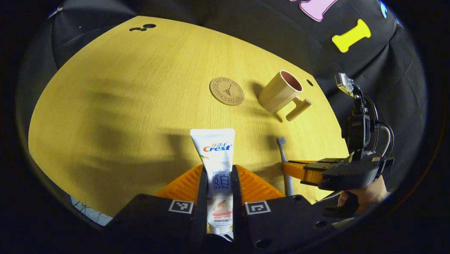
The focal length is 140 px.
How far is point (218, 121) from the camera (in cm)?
25.5
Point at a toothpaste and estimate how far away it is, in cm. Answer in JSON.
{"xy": [213, 140], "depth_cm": 11.1}
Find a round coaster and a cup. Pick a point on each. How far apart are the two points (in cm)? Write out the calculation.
Round coaster: pixel (226, 91), depth ≈ 31.1 cm
Cup: pixel (282, 91), depth ≈ 28.4 cm
Gap in the image plane ≈ 12.3 cm
Depth gap = 31.1 - 28.4 = 2.7 cm
Total distance = √(gap in the image plane² + depth gap²) = √(12.3² + 2.7²) = 12.6 cm
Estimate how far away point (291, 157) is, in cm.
27.5
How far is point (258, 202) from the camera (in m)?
0.065
